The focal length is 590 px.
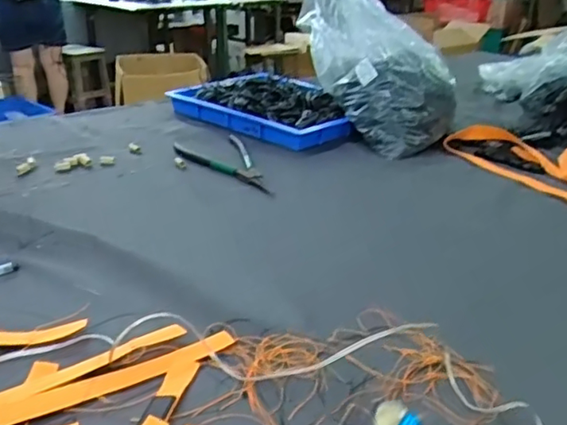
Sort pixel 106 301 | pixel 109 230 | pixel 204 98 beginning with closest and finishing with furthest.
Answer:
pixel 106 301 < pixel 109 230 < pixel 204 98

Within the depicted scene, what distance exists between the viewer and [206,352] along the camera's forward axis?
0.47 m

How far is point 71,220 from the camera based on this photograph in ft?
2.52

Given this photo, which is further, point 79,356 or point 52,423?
point 79,356

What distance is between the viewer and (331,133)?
1015 millimetres

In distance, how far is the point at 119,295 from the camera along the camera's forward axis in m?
0.56

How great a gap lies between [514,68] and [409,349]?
100.5 cm

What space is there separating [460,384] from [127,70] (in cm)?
250.2

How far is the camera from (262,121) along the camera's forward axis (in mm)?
994

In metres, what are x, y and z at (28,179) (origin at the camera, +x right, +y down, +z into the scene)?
(-0.352, -0.046, 0.806)

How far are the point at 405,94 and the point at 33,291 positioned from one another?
64.4 cm

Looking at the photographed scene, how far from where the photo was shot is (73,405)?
1.383 ft

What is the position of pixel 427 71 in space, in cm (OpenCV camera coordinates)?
(23.4, -22.9, 96.6)

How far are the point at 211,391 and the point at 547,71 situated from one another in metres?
1.06

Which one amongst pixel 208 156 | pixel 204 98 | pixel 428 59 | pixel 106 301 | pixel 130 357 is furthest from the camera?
pixel 204 98

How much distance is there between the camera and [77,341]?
48.2 cm

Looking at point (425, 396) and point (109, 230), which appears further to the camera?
point (109, 230)

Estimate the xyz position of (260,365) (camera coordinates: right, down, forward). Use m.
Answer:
(-0.018, 0.121, 0.463)

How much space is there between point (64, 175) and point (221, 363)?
46.0cm

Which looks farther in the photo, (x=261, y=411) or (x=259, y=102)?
(x=259, y=102)

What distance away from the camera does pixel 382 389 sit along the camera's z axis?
430 mm

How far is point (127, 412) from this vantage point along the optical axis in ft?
1.38

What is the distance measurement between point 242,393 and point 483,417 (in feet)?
0.57
